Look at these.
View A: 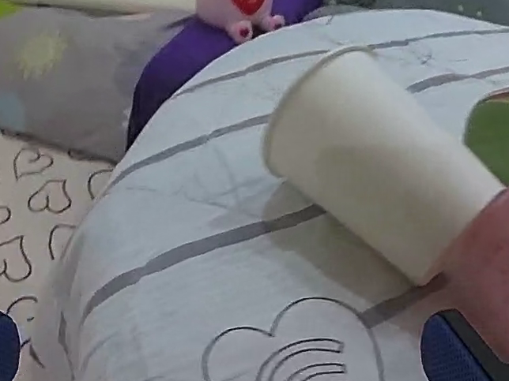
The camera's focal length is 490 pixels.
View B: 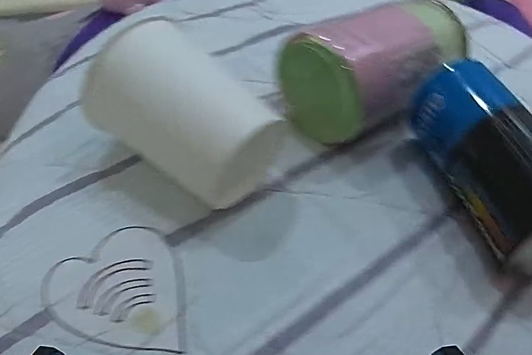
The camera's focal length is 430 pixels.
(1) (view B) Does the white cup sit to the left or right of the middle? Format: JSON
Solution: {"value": "left"}
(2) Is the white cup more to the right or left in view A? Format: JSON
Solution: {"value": "right"}
